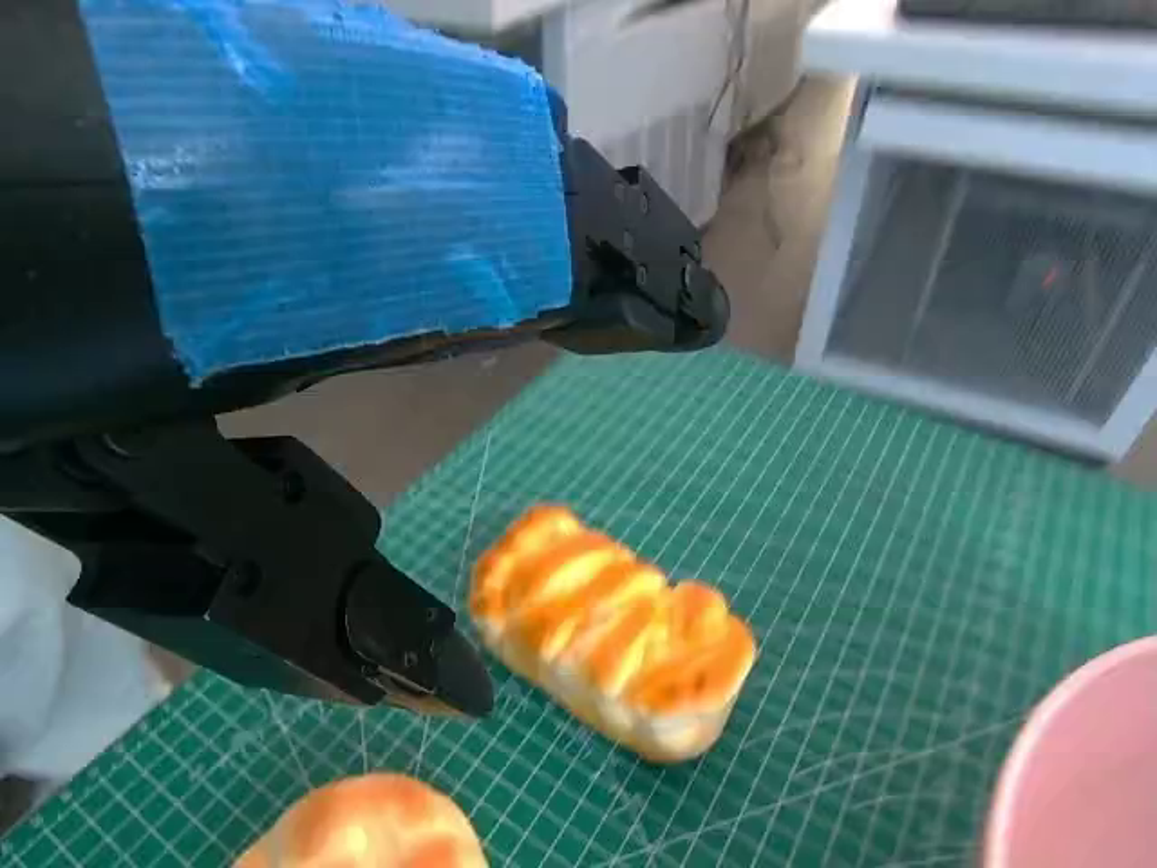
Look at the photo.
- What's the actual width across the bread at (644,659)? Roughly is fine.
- Just about 2 in.
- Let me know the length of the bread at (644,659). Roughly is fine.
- It comes to about 4 in.
